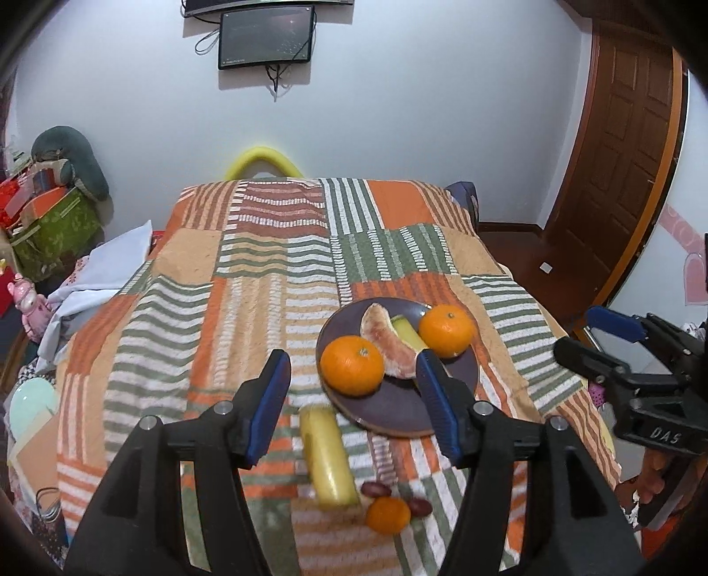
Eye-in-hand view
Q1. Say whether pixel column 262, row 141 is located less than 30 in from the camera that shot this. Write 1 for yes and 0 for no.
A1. 0

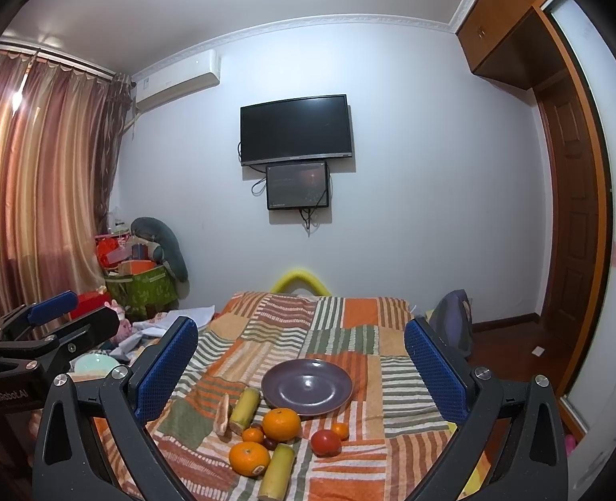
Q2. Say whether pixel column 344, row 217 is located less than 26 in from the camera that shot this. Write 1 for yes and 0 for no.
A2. 0

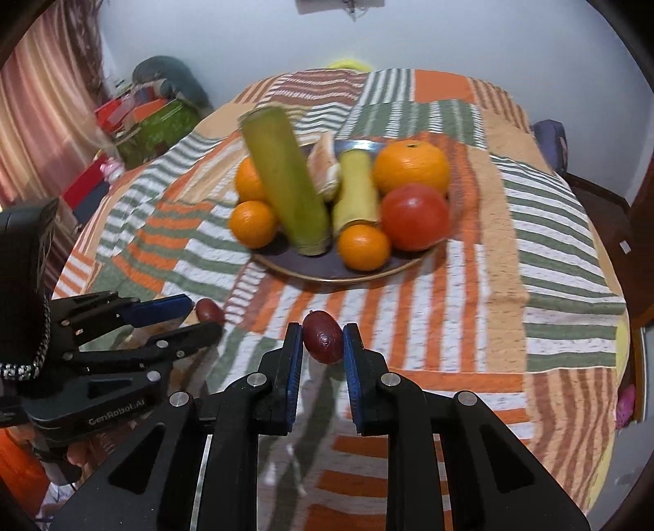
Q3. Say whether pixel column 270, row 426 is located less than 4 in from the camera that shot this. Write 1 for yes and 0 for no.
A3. 1

